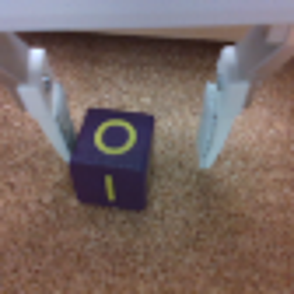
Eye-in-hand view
Width of the small dark purple cube block please. Roughly is fine. -> Somewhere near 3 centimetres.
